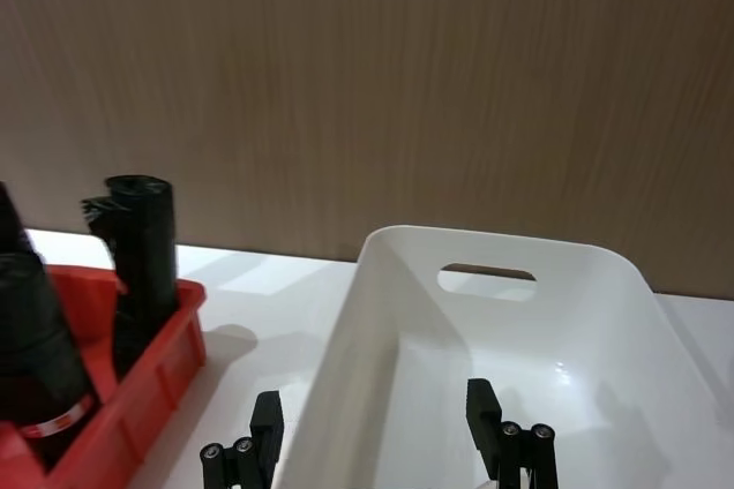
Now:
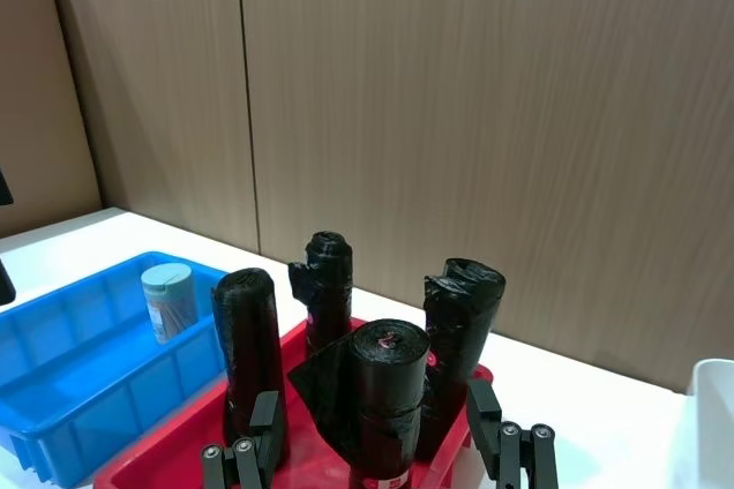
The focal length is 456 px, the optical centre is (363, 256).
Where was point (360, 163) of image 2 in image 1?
[53, 91]
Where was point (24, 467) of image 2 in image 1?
out of view
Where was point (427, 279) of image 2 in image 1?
[86, 203]
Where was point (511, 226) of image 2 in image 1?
[230, 138]
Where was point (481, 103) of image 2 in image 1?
[158, 3]
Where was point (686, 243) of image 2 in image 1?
[379, 128]
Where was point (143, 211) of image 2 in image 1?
out of view
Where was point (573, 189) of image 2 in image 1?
[273, 89]
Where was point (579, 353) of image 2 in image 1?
[326, 251]
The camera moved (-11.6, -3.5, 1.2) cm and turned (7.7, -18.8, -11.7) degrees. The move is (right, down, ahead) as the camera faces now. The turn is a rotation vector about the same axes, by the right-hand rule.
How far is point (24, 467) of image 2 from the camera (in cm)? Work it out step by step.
Match in image 1: out of view, so can't triangulate
Estimated depth ≈ 34.1 cm
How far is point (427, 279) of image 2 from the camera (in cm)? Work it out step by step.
Match in image 1: (86, 203)
Lens distortion: small
Corrected for the turn = (86, 203) rotated by (-7.7, 18.8, 11.7) degrees = (271, 234)
Parallax in x = 271 - 427 = -156 px
Pixels from centre = 271 - 363 = -92 px
Depth = (focal length × move right - pixels from centre × move ahead) / parallax = (456 × (-11.6) - (-92) × 1.2) / (-156) = (-5289.6 - (-110.4)) / (-156) = -5179.2 / (-156) = 33.2 cm
